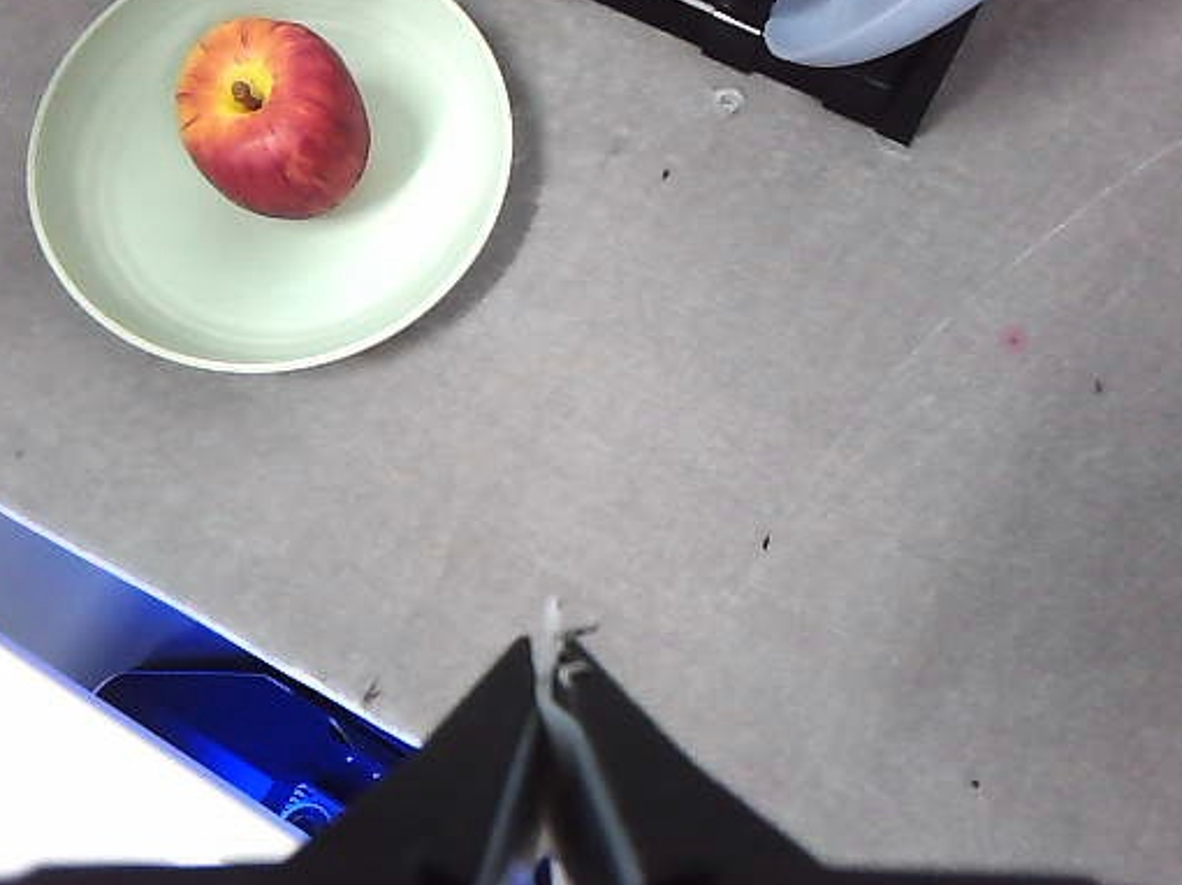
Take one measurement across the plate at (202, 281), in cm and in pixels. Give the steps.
Physical span ~ 19.8 cm
Edges: (28, 156), (511, 156)
Span in pixels = 511 - 28 = 483 px
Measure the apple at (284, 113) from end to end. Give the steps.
Physical span ~ 6.7 cm
Edges: (187, 146), (356, 90)
Span in pixels = sqrt((356 - 187)**2 + (146 - 90)**2) = 178 px
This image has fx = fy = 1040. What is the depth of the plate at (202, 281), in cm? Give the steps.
Distance from the camera = focal length * physical span / span in pixels = 1040 * 19.8 / 483 = 42.6 cm
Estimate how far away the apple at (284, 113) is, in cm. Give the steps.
Distance from the camera = focal length * physical span / span in pixels = 1040 * 6.7 / 178 = 39.1 cm
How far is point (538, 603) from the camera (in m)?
0.406
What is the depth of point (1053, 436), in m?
0.417
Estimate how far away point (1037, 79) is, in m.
0.459
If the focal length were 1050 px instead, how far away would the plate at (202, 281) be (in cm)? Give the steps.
Distance from the camera = focal length * physical span / span in pixels = 1050 * 19.8 / 483 = 43.0 cm
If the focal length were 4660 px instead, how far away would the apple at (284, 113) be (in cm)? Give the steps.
Distance from the camera = focal length * physical span / span in pixels = 4660 * 6.7 / 178 = 175.4 cm
